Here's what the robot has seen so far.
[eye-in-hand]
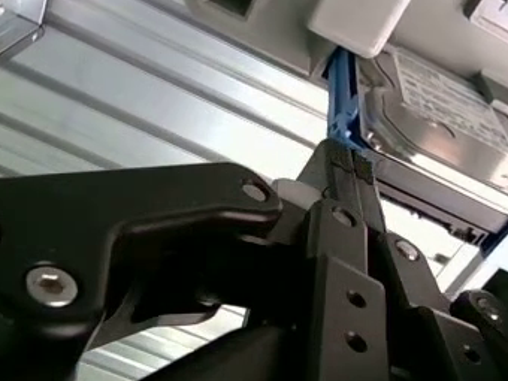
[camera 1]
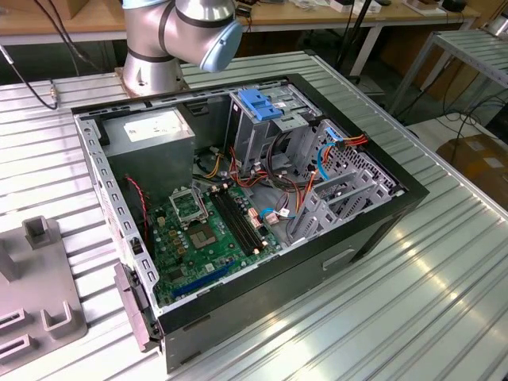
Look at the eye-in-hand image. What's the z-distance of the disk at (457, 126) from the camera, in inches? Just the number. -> 10.3
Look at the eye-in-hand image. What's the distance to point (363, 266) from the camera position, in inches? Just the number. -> 4.5
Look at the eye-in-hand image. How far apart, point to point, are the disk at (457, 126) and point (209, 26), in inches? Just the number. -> 6.6
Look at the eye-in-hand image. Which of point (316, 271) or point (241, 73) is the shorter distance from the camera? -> point (316, 271)
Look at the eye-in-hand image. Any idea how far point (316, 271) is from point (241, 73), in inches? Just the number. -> 11.3
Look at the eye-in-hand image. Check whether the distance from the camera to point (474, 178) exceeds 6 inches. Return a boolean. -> True
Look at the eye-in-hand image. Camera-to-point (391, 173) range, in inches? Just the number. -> 8.6
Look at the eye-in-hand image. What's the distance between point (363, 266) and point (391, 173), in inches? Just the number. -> 4.4
